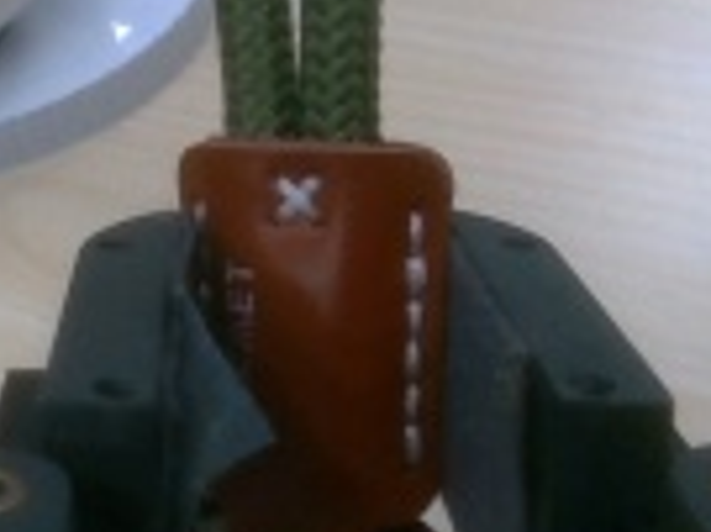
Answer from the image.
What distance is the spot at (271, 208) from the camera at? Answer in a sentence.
That's 9.1 centimeters.
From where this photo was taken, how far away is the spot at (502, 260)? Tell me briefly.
Estimated at 9.3 centimeters.
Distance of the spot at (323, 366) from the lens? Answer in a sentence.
I'd say 9.2 centimeters.
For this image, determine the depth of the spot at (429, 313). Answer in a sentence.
I'd say 9.3 centimeters.
